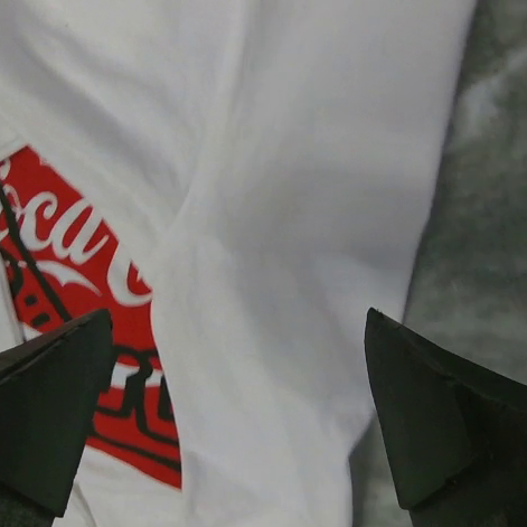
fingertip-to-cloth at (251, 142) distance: 7 cm
